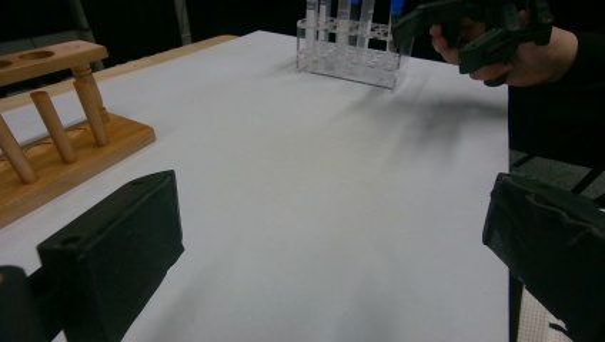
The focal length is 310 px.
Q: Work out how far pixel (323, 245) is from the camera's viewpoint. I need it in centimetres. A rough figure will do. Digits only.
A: 21
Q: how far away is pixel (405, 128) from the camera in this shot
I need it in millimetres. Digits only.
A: 348
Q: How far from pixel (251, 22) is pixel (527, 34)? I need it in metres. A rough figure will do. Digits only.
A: 1.35
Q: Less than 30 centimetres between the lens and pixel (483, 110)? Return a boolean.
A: False
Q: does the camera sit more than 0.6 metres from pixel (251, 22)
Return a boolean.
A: True
